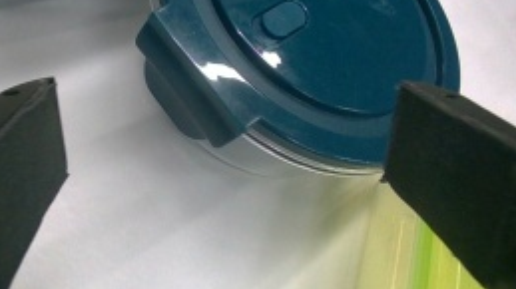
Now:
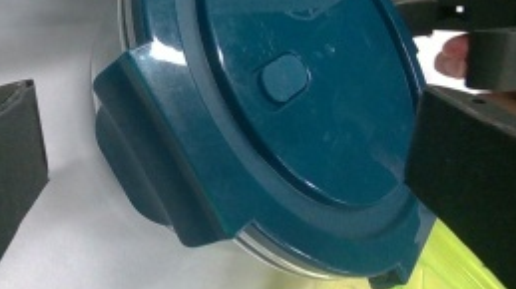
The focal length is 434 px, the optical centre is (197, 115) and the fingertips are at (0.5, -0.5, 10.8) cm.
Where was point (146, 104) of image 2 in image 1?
[169, 46]
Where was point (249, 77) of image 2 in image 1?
[251, 20]
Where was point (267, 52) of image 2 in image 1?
[268, 1]
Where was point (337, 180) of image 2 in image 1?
[342, 93]
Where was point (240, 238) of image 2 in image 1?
[249, 134]
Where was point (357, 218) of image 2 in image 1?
[366, 124]
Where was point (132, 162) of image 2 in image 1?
[173, 96]
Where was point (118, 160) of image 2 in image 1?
[164, 98]
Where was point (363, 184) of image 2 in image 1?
[370, 95]
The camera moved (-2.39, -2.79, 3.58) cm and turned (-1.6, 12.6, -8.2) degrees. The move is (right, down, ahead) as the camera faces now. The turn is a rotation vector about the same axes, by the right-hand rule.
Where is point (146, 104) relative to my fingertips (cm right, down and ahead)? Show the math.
In image 1: (169, 46)
Lens distortion: small
Without the rotation = (169, 46) rotated by (1.6, -12.6, 8.2) degrees = (82, 20)
Disparity in y = 20 − 104 = -84 px
Pixels from centre = 20 − 115 = -95 px
Depth = (focal length × move down − pixels from centre × move ahead) / disparity = (434 × (-2.79) − (-95) × 3.58) / (-84) = (-1210.86 − (-340.1)) / (-84) = -870.76 / (-84) = 10.4 cm
Right of the camera = (x − centre x) × depth / focal length = (146 − 197) × 10.4 / 434 = -1.2 cm
Down from the camera = (y − centre y) × depth / focal length = (104 − 115) × 10.4 / 434 = -0.3 cm
Offset = (right, down, depth) − fingertips = (-1.2, -0.3, 10.4) − (0.5, -0.5, 10.8) = (-1.7, 0.2, -0.4) cm
If I closed now, would that point be between the fingertips? yes
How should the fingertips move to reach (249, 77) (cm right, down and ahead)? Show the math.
In image 1: (251, 20)
Lens distortion: small
Without the rotation = (251, 20) rotated by (1.6, -12.6, 8.2) degrees = (169, 10)
Disparity in x = 169 − 249 = -80 px
Pixels from centre = 169 − 197 = -28 px
Depth = (focal length × move right − pixels from centre × move ahead) / disparity = (434 × (-2.39) − (-28) × 3.58) / (-80) = (-1037.26 − (-100.24)) / (-80) = -937.02 / (-80) = 11.7 cm
Right of the camera = (x − centre x) × depth / focal length = (249 − 197) × 11.7 / 434 = 1.4 cm
Down from the camera = (y − centre y) × depth / focal length = (77 − 115) × 11.7 / 434 = -1.0 cm
Offset = (right, down, depth) − fingertips = (1.4, -1.0, 11.7) − (0.5, -0.5, 10.8) = (0.9, -0.5, 0.9) cm
If I closed now, would that point be between the fingertips? maybe
